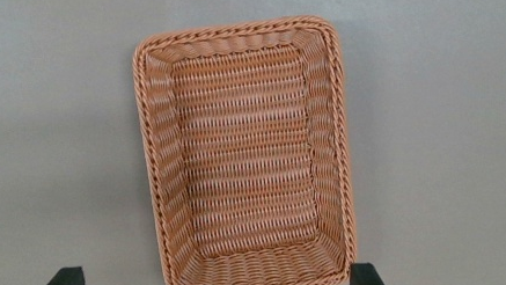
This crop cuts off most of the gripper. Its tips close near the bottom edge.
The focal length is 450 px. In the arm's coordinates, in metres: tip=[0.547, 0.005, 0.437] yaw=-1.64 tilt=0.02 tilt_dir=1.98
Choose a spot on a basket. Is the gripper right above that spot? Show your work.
Basket: at (241, 108)
Going straight down, the gripper lands at: (242, 114)
Offset right in the picture ≈ -0.002 m
Offset up in the picture ≈ 0.009 m
Picture right, in the arm's axes = (cos(yaw), sin(yaw)) = (cos(-1.64), sin(-1.64)) = (-0.069, -0.998)
Picture up, in the arm's axes = (-sin(yaw), cos(yaw)) = (0.998, -0.069)
Move = offset right * picture right + offset up * picture up = -0.002 * (-0.069, -0.998) + 0.009 * (0.998, -0.069) = (0.009, 0.001) m
Target = tip + move = (0.547, 0.005) + (0.009, 0.001) = (0.556, 0.006) m
Distance to move = sqrt(0.009^2 + 0.001^2) = 0.009 m
Lined up (within 0.02 m)? 0.009 < 0.02, so yes
